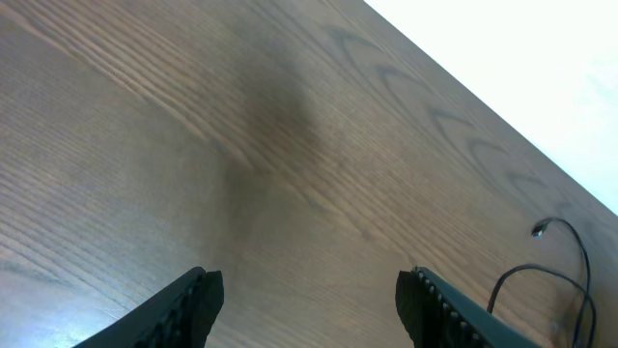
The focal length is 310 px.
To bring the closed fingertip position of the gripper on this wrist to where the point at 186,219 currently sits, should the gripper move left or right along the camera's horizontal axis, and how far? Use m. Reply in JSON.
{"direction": "left", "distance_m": 0.127}

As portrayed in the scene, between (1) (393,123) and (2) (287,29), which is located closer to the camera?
(2) (287,29)

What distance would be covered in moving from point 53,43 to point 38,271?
0.718 feet

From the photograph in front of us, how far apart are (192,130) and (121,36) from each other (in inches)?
5.05

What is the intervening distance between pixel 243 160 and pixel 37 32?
0.775 ft

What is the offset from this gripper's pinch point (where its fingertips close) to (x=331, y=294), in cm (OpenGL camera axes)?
(2.6, -10.7, -27.2)

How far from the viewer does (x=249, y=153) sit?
36.7cm

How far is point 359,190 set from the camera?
418 mm

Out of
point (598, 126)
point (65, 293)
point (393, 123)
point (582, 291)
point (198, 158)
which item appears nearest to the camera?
point (65, 293)

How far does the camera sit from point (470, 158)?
52.4 centimetres

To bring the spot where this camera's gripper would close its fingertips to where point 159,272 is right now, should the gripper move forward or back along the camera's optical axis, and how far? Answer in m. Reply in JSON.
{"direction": "forward", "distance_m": 0.206}

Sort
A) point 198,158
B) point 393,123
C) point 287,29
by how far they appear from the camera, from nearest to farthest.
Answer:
1. point 198,158
2. point 287,29
3. point 393,123

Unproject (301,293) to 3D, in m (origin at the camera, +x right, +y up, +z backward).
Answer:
(-0.010, -0.134, -0.354)

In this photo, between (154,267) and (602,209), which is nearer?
(154,267)

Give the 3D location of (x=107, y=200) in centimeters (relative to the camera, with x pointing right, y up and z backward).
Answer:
(-19.4, -2.5, -29.8)

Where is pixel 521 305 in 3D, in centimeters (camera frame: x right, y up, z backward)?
(33.5, -20.8, -49.2)

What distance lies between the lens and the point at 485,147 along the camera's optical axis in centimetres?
54.7

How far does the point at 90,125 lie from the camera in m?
0.307

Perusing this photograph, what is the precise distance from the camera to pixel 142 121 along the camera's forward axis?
1.074 ft

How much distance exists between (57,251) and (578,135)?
0.770 m

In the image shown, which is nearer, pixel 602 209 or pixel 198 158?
pixel 198 158

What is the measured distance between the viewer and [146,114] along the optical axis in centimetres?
33.1

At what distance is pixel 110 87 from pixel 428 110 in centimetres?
44.1

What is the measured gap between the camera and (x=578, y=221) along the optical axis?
0.612 meters

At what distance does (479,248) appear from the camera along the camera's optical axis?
1.586 ft

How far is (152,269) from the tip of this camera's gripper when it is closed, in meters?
0.260

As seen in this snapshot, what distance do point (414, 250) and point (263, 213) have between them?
0.721ft
